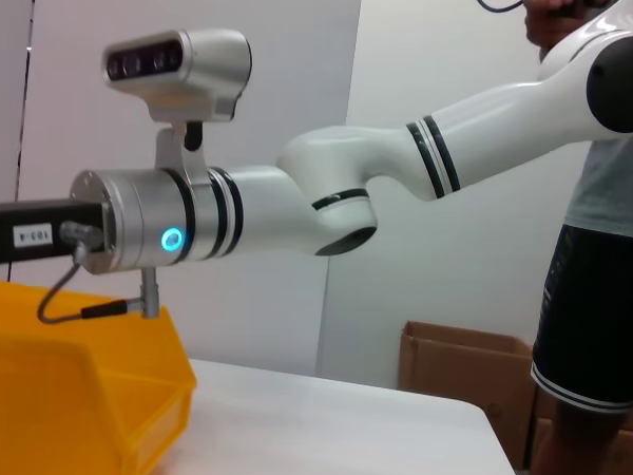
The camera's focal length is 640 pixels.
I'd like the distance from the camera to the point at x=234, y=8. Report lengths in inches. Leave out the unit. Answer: 31.3
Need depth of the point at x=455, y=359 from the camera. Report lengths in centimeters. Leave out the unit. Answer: 261.7
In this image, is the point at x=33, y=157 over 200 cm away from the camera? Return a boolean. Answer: false
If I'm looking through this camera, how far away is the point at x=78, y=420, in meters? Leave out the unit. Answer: 0.403
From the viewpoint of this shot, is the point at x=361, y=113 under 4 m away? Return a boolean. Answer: true
